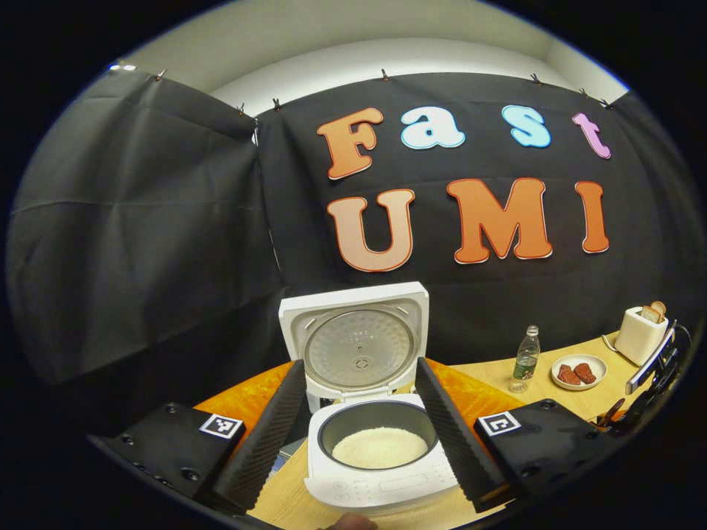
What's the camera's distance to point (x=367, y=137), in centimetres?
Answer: 79.6
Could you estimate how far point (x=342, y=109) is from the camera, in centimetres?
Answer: 81.6
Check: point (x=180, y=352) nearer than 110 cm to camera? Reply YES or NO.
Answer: YES.
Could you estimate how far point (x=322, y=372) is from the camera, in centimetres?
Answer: 38.4
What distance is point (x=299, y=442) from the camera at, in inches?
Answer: 37.1
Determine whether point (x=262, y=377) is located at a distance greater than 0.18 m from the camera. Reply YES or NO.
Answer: NO.
